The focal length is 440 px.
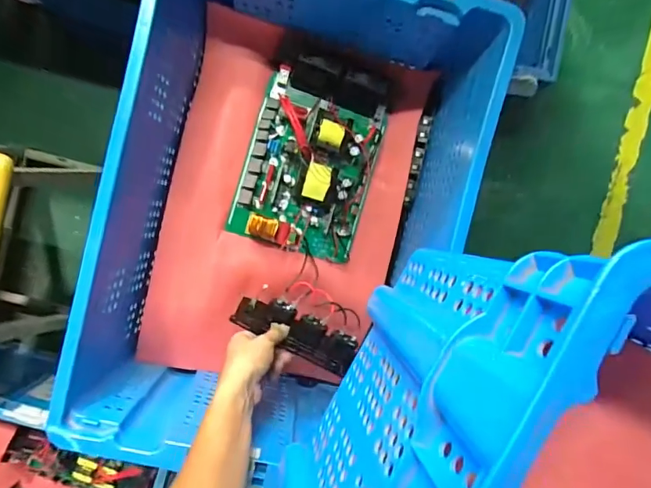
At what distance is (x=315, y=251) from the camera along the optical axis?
0.65 m

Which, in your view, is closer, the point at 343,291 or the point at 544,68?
the point at 343,291

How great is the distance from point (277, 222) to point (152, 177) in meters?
0.17

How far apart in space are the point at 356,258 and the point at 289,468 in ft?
1.03

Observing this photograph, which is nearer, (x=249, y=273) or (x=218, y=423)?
(x=218, y=423)

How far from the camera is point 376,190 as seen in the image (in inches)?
25.80

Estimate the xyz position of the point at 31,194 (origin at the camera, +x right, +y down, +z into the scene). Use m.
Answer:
(-0.695, -0.117, 1.008)

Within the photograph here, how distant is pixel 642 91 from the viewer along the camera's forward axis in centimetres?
109.0

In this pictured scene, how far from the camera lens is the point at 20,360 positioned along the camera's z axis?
3.341ft

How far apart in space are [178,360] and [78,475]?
50.6 cm

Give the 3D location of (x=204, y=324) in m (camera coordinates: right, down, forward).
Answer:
(-0.178, 0.118, 0.635)

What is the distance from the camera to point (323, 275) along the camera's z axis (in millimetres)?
656

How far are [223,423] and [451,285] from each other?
0.26 metres

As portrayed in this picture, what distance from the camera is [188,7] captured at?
543 millimetres

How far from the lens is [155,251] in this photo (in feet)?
1.99

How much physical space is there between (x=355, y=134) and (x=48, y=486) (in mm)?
993

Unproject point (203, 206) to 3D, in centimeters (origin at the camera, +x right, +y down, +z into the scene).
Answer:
(-17.4, -5.3, 61.1)

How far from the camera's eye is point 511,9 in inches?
18.33

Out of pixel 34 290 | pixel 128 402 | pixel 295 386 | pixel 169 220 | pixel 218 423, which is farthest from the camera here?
pixel 34 290

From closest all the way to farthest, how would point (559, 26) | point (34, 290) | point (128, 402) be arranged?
point (128, 402), point (559, 26), point (34, 290)

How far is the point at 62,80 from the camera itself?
1070 mm

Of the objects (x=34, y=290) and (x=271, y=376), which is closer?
(x=271, y=376)

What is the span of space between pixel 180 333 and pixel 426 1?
529mm
